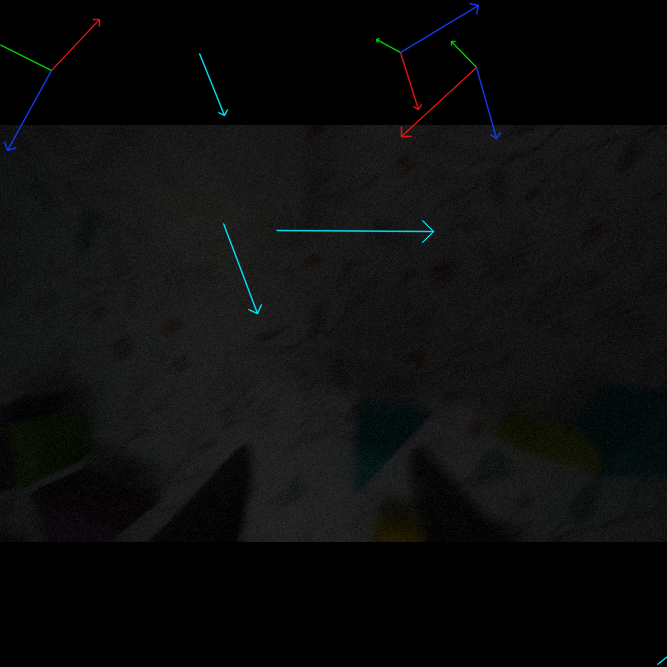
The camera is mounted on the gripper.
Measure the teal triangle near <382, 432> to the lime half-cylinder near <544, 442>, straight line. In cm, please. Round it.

9 cm

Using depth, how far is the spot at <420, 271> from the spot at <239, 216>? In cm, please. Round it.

12 cm

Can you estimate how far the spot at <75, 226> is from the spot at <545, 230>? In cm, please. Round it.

35 cm

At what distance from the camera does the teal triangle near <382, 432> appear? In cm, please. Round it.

13 cm

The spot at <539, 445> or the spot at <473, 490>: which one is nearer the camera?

the spot at <539, 445>

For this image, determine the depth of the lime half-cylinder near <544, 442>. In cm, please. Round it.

12 cm

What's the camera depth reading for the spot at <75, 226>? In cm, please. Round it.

18 cm

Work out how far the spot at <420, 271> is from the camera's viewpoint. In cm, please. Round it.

17 cm

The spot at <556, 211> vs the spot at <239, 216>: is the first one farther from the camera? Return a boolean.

true

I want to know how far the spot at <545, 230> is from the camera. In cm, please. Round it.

16 cm

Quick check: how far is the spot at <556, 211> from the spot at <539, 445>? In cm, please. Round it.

15 cm

